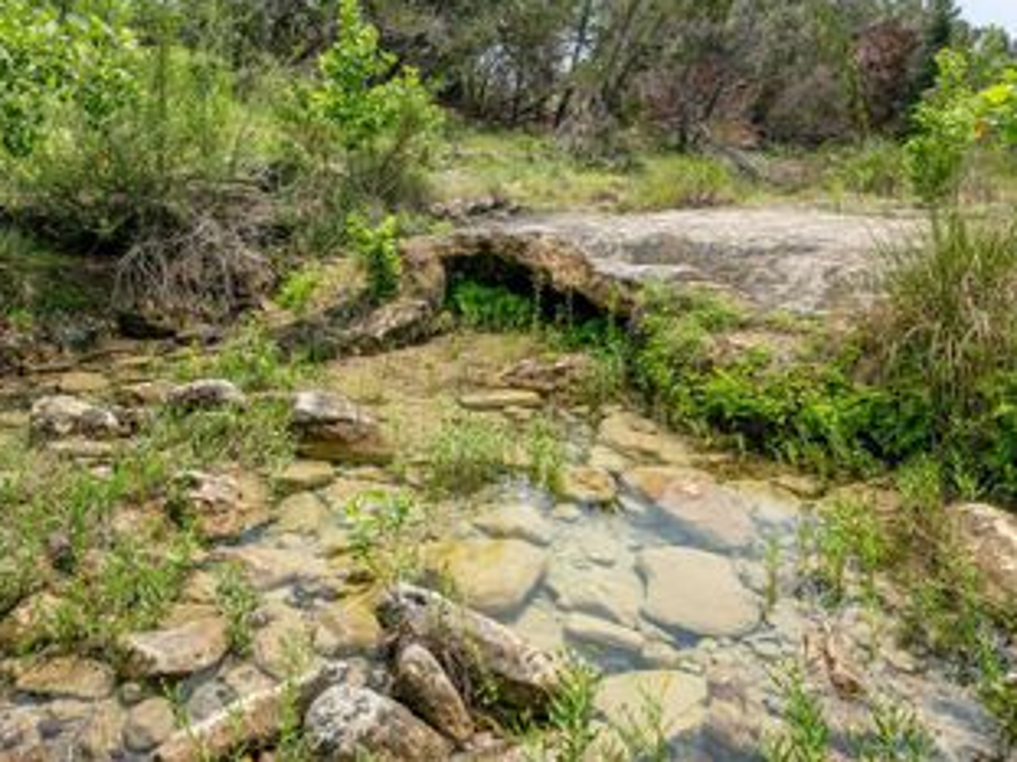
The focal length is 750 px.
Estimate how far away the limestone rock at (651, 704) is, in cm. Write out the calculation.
Endpoints: (597, 687), (706, 710)
True size ≈ 32.3 cm
Size in the image = √((706 - 597)² + (710 - 687)²) = 111 px
Depth = focal length × true size / size in the image = 750 × 32.3 / 111 = 218.2 cm
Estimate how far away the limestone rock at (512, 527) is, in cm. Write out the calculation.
Endpoints: (473, 519), (551, 537)
True size ≈ 33.6 cm
Size in the image = √((551 - 473)² + (537 - 519)²) = 80 px
Depth = focal length × true size / size in the image = 750 × 33.6 / 80 = 315.0 cm
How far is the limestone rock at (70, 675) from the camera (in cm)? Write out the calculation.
Endpoints: (15, 674), (115, 680)
True size ≈ 28.5 cm
Size in the image = √((115 - 15)² + (680 - 674)²) = 100 px
Depth = focal length × true size / size in the image = 750 × 28.5 / 100 = 213.8 cm
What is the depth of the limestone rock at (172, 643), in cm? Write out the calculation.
Endpoints: (120, 659), (228, 635)
True size ≈ 32.7 cm
Size in the image = √((228 - 120)² + (659 - 635)²) = 111 px
Depth = focal length × true size / size in the image = 750 × 32.7 / 111 = 220.9 cm
